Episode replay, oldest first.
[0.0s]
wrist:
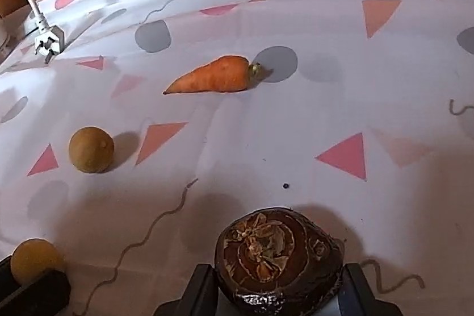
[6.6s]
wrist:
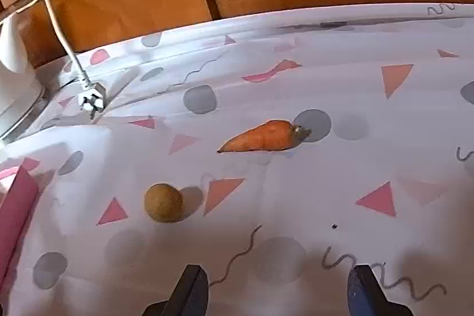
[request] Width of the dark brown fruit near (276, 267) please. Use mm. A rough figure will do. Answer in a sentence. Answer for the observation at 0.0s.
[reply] The physical width of the dark brown fruit near (276, 267) comes out to 39 mm.
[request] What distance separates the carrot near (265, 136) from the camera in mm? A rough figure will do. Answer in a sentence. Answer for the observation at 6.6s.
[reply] The z-distance from the camera to the carrot near (265, 136) is 243 mm.
